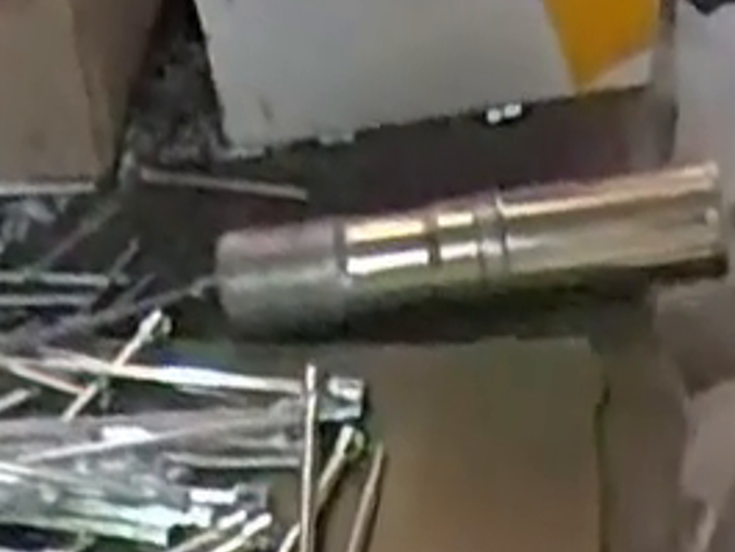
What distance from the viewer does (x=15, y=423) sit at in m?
0.388

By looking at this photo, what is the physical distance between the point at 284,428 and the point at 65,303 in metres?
0.085

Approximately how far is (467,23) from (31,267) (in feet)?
0.426

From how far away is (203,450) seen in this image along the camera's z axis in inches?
15.15

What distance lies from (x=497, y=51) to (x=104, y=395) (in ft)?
0.452

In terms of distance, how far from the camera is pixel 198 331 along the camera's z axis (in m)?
0.414

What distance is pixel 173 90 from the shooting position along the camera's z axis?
0.484 m

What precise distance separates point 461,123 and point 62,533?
0.167m

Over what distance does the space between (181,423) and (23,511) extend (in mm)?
40

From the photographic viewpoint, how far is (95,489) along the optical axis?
0.377 m

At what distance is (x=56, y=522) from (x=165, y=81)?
15.6cm

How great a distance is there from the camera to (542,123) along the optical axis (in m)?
0.471

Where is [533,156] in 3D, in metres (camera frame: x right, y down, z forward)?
(0.047, -0.034, 0.480)

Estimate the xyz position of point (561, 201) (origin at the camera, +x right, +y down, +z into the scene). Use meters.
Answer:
(0.046, -0.018, 0.405)

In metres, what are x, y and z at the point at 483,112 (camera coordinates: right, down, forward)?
(0.032, -0.045, 0.470)

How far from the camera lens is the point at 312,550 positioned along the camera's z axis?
14.41 inches

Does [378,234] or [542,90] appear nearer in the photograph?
[378,234]

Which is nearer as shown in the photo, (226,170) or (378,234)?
(378,234)

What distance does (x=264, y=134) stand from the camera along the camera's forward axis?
1.559 feet

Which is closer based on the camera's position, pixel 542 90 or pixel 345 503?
pixel 345 503

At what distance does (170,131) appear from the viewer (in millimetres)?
477
